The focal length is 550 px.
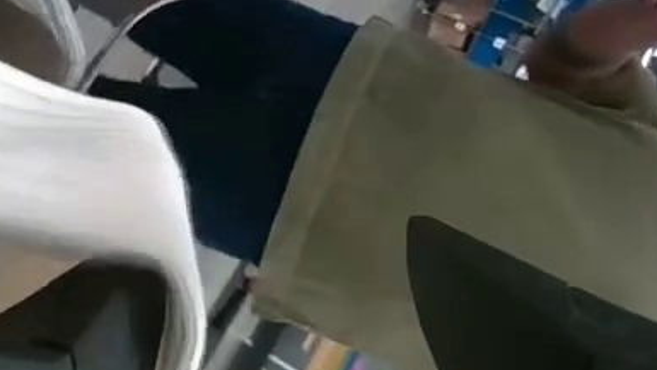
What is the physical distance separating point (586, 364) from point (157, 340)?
6.3 centimetres

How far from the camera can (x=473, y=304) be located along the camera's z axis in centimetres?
8.7

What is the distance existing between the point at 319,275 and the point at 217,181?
0.171 meters

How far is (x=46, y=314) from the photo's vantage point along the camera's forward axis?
0.064m

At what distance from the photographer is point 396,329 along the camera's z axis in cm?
58.4

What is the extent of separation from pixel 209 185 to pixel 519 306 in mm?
618

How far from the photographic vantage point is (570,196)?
616 millimetres

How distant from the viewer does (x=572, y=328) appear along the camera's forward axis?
0.070m

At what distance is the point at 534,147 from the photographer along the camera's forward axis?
2.072 ft

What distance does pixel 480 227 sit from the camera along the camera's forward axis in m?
0.602

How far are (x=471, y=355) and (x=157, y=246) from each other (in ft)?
0.171

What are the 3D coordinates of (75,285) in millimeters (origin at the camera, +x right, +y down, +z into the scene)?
(-34, 14, 72)

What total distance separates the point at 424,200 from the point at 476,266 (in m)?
0.524

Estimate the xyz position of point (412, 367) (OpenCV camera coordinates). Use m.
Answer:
(0.080, 0.180, 0.578)

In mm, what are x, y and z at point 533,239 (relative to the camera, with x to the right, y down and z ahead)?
(204, 54, 602)

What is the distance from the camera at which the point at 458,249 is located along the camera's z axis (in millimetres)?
93

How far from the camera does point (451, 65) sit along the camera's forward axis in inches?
26.34
